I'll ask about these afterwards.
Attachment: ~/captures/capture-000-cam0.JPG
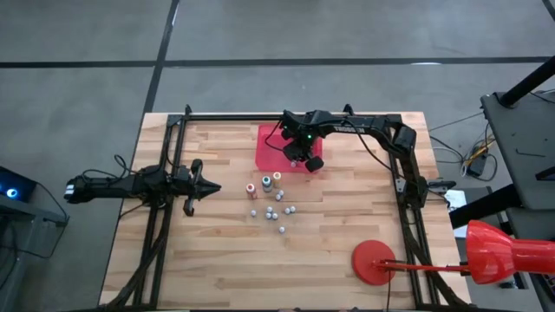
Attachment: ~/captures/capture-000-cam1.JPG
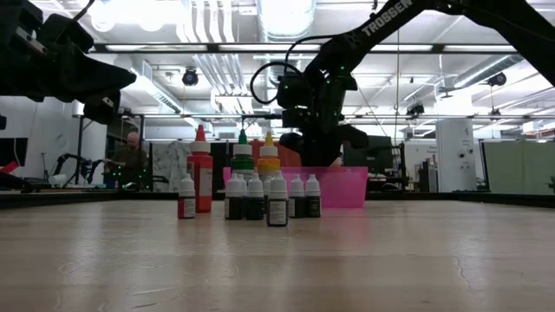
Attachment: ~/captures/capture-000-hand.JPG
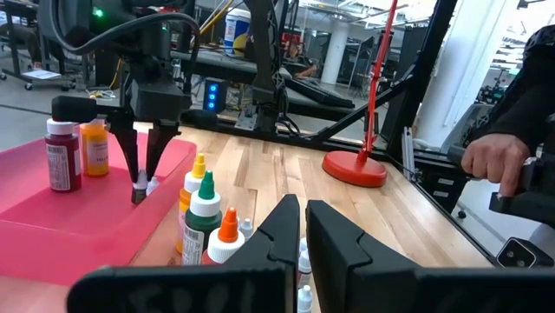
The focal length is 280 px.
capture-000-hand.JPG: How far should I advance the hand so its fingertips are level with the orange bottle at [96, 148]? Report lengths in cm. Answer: The orange bottle at [96, 148]: 30.9 centimetres.
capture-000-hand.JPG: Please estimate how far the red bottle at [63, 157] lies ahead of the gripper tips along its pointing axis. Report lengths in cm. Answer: Approx. 25.7 centimetres.
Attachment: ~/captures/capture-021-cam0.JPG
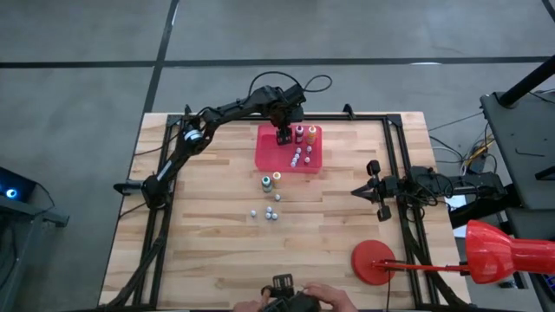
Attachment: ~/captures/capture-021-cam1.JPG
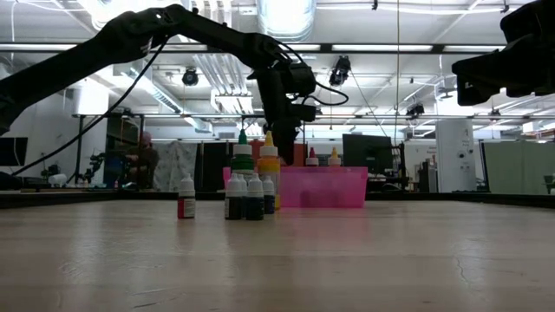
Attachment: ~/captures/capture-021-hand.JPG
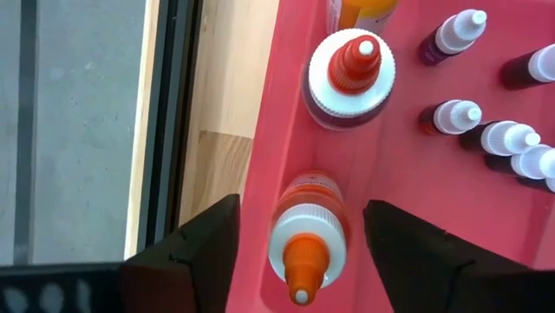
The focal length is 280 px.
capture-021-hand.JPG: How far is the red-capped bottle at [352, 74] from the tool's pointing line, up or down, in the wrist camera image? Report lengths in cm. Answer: Around 5.1 centimetres up, I think.
